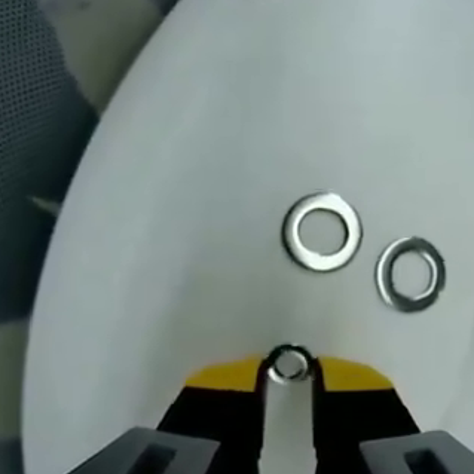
1. What's the minimum gripper opening that fits around the small washer at 330,202? Tell me briefly.
Around 35 mm, I'd say.
2. Tell me how far into the scene the small washer at 330,202 sits, measured from the camera. Tell me briefly.
Looks like 142 mm.
